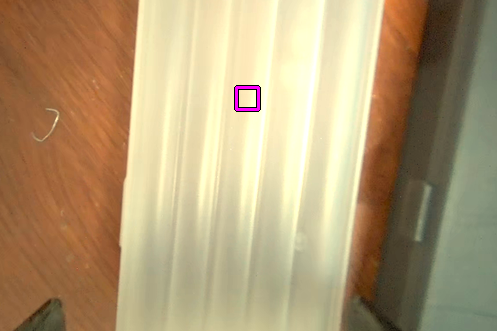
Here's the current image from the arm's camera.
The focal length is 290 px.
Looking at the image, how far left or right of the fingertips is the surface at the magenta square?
0.015 m right

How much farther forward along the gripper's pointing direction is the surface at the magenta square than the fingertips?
about 0.042 m

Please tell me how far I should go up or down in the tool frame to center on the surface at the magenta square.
0.052 m up

